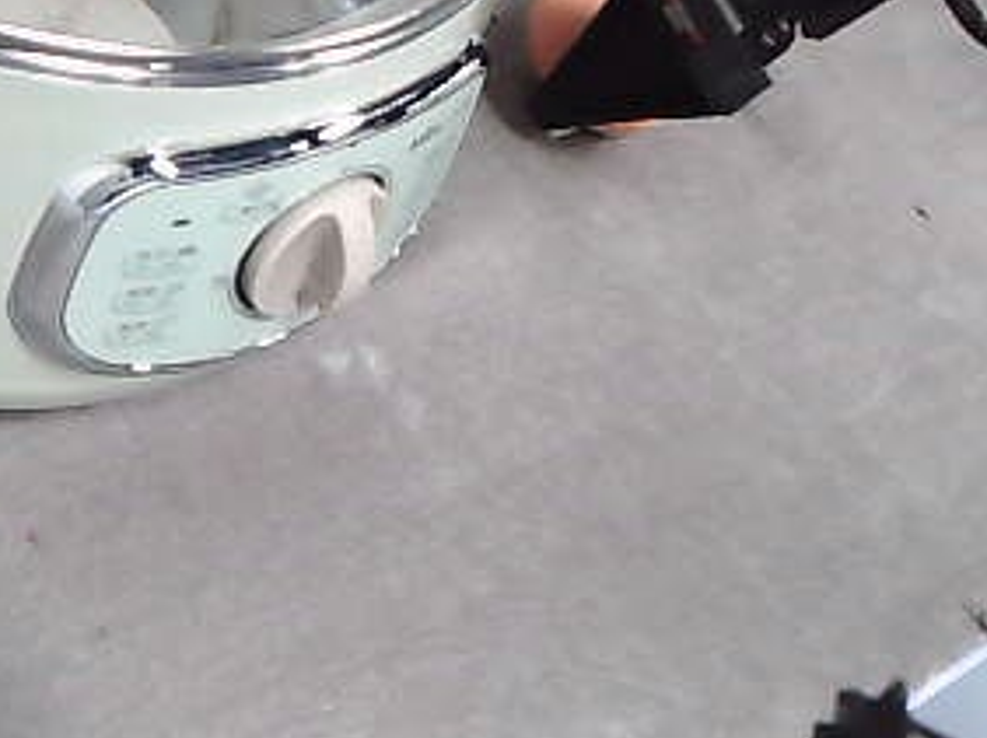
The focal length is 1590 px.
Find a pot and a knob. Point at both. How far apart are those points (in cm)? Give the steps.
Pot: at (96, 78), depth ≈ 28.9 cm
Knob: at (313, 257), depth ≈ 34.8 cm
Gap in the image plane ≈ 4.8 cm
Depth gap = 34.8 − 28.9 = 5.9 cm
Distance = √(gap in the image plane² + depth gap²) = √(4.8² + 5.9²) = 7.6 cm
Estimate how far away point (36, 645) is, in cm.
37.3
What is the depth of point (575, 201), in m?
0.510
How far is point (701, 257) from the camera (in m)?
0.515
